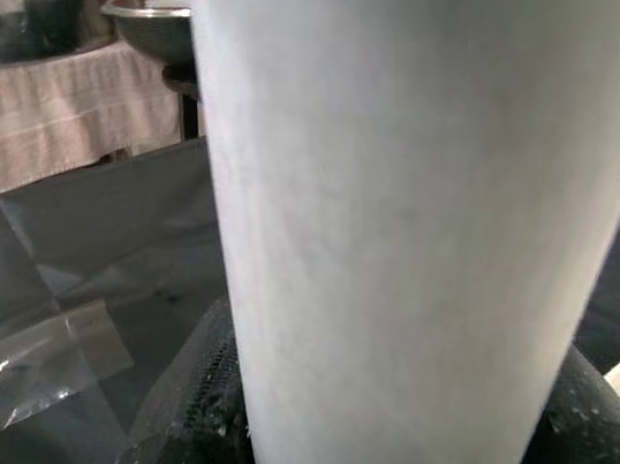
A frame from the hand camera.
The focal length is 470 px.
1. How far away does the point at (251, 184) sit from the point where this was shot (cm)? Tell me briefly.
Relative to the camera, the point at (251, 184) sits at a depth of 5.2 centimetres.
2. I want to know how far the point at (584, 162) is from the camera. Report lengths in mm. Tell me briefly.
Relative to the camera, the point at (584, 162) sits at a depth of 44 millimetres.
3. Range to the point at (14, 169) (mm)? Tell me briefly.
The camera sees the point at (14, 169) at a depth of 724 millimetres.
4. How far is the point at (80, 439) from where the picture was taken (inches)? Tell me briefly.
The depth of the point at (80, 439) is 8.3 inches.
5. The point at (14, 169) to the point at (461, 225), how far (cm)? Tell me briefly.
Between the point at (14, 169) and the point at (461, 225), the distance is 82.9 centimetres.
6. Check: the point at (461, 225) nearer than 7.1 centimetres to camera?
yes
